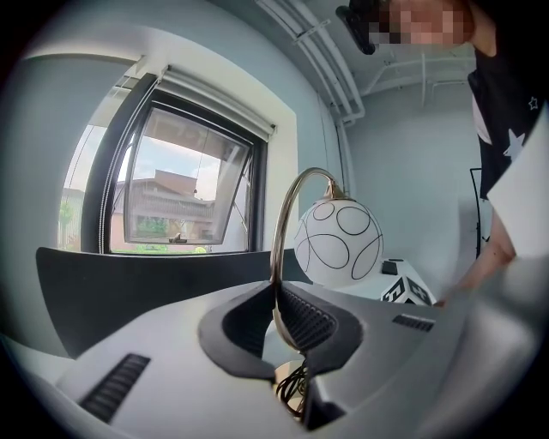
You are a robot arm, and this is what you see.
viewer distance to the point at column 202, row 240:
0.80 meters
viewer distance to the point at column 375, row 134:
1.39 meters
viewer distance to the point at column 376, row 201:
1.40 meters
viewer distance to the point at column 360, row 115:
1.33 meters
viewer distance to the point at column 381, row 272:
0.81 meters
